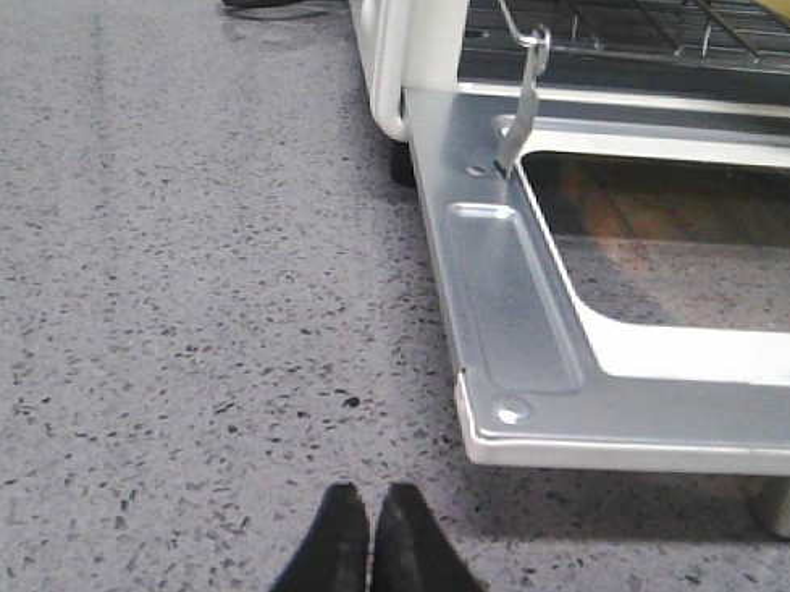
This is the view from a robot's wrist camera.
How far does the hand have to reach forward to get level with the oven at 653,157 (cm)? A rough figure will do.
16 centimetres
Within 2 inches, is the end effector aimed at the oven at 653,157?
no
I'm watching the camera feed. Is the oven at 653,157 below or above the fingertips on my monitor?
above
